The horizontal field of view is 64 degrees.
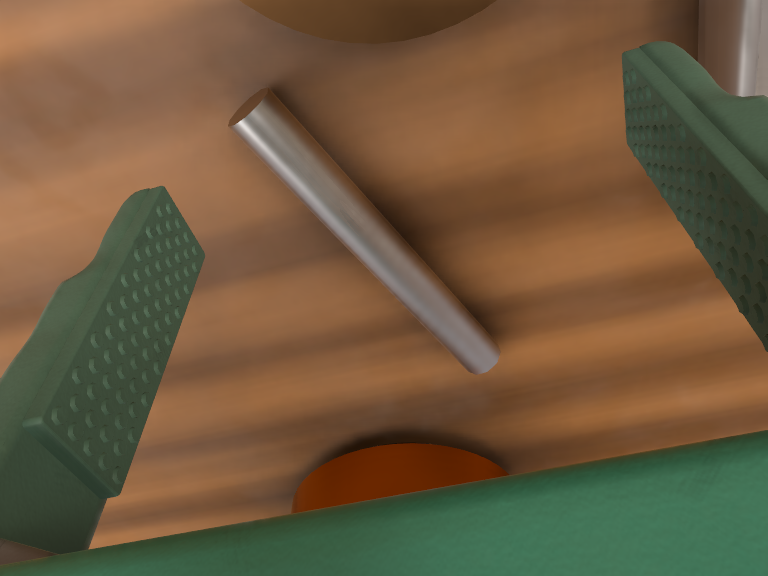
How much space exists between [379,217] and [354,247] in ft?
0.041

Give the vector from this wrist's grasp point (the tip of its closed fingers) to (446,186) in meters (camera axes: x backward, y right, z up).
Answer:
(-0.060, 0.019, 0.005)

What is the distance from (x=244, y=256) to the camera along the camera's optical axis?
22.1cm

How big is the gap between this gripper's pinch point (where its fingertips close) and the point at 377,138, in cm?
5.2

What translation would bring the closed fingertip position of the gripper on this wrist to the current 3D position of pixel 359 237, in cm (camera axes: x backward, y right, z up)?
(-5.4, -0.9, -1.2)

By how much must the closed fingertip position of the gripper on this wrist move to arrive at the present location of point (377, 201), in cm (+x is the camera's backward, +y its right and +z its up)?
(-6.4, -0.4, 0.1)

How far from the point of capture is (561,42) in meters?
0.174

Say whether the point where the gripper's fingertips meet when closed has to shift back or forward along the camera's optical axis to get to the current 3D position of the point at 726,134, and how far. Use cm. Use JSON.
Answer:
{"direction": "back", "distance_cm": 4.9}

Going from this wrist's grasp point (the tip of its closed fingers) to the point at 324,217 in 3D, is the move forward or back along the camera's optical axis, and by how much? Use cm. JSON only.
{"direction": "forward", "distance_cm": 5.0}

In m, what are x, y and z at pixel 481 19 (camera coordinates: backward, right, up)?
(-0.170, 0.027, 0.074)

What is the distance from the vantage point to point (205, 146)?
19.4 centimetres

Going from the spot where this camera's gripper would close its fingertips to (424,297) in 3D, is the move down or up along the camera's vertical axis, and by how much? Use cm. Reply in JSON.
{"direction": "down", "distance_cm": 3.2}

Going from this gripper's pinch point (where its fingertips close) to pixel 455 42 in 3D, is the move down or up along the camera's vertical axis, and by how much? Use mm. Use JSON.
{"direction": "up", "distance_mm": 41}

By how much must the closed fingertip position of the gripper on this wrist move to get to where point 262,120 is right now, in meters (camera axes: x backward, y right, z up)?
(-0.029, -0.035, 0.018)

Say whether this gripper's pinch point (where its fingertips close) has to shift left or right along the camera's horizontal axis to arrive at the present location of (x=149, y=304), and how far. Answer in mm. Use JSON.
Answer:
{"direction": "left", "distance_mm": 50}

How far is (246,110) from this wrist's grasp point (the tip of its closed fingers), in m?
0.056

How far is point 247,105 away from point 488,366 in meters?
0.129

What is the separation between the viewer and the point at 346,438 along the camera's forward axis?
0.291 meters

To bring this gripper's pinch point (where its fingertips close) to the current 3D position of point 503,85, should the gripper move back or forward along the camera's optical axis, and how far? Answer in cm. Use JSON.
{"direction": "forward", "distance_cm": 3.9}
